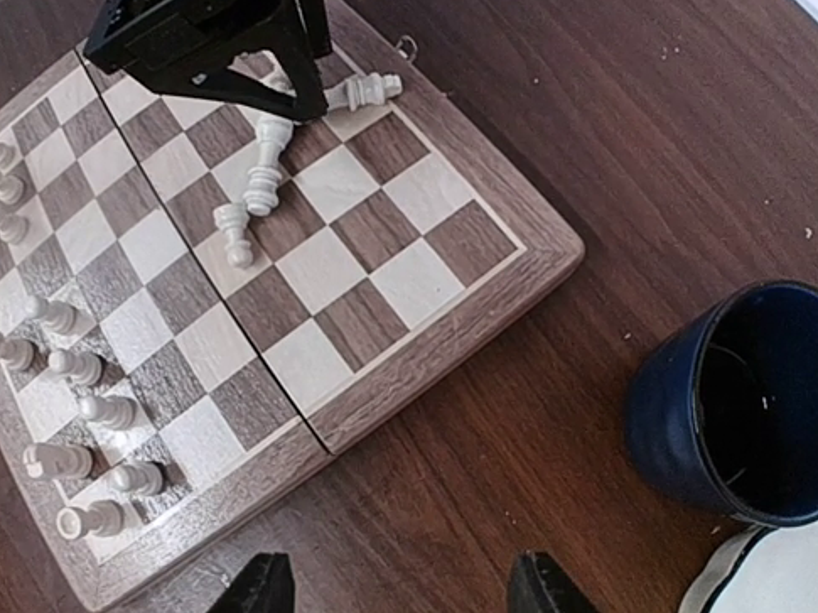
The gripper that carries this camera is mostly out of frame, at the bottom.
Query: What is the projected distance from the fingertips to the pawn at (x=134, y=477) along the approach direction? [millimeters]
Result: Around 96 mm
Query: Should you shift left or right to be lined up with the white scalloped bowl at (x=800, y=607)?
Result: Right
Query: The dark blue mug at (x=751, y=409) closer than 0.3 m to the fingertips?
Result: Yes
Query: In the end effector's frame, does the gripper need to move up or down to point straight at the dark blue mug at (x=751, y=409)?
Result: Down
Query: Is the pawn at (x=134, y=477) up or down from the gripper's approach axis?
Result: Down
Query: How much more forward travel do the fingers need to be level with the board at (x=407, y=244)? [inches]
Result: Around 6.8 in
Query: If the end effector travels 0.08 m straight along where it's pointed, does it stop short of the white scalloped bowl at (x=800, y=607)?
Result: No
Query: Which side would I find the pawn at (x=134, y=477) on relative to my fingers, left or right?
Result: Left
